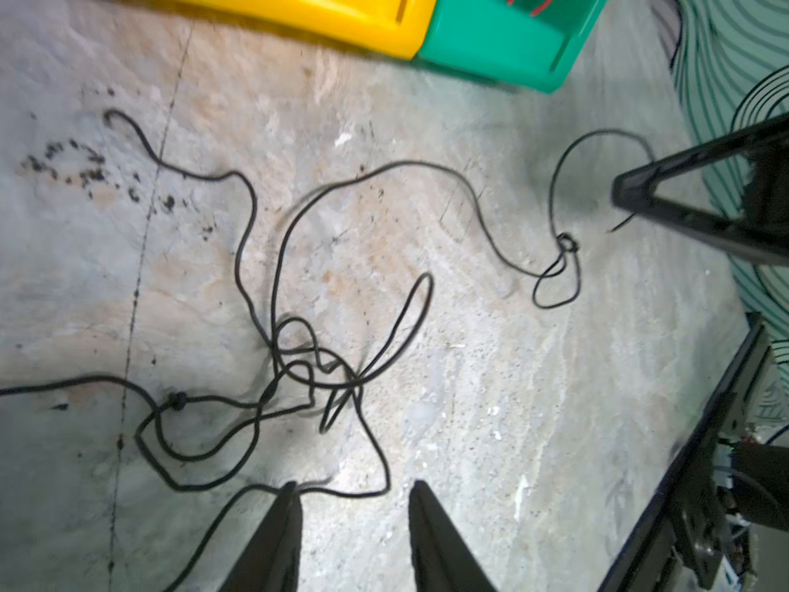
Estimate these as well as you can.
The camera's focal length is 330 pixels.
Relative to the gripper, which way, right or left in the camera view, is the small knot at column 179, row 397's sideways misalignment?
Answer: left
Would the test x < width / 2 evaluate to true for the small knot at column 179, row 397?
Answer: yes
